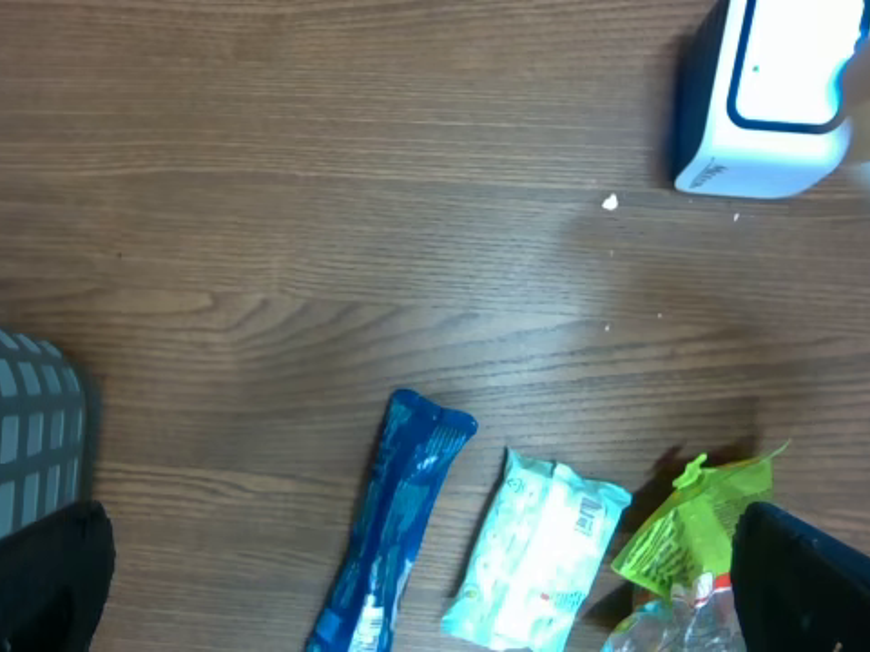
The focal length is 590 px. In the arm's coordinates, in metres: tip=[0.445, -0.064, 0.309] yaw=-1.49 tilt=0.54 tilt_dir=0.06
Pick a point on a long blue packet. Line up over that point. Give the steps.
Long blue packet: pixel (430, 431)
Going straight down, the gripper lands at: (406, 417)
Gap right in the picture ≈ 0.015 m
Gap up in the picture ≈ -0.008 m
Picture right, in the arm's axes = (cos(yaw), sin(yaw)) = (cos(-1.49), sin(-1.49)) = (0.081, -0.997)
Picture up, in the arm's axes = (-sin(yaw), cos(yaw)) = (0.997, 0.081)
Move = gap right × picture right + gap up × picture up = 0.015 × (0.081, -0.997) + (-0.008) × (0.997, 0.081) = (-0.007, -0.016) m
Target = tip + move = (0.445, -0.064) + (-0.007, -0.016) = (0.438, -0.080) m
Distance to move = √((-0.007)² + (-0.016)²) = 0.017 m
Lined up before moving (within 0.02 m)? 0.017 < 0.02, so yes
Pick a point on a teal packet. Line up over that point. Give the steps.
Teal packet: pixel (553, 515)
Going straight down, the gripper lands at: (406, 417)
Gap right in the picture ≈ 0.093 m
Gap up in the picture ≈ -0.061 m
Picture right, in the arm's axes = (cos(yaw), sin(yaw)) = (cos(-1.49), sin(-1.49)) = (0.081, -0.997)
Picture up, in the arm's axes = (-sin(yaw), cos(yaw)) = (0.997, 0.081)
Move = gap right × picture right + gap up × picture up = 0.093 × (0.081, -0.997) + (-0.061) × (0.997, 0.081) = (-0.053, -0.098) m
Target = tip + move = (0.445, -0.064) + (-0.053, -0.098) = (0.392, -0.162) m
Distance to move = √((-0.053)² + (-0.098)²) = 0.111 m
Lined up before moving (within 0.02 m)? 0.111 ≥ 0.02, so no
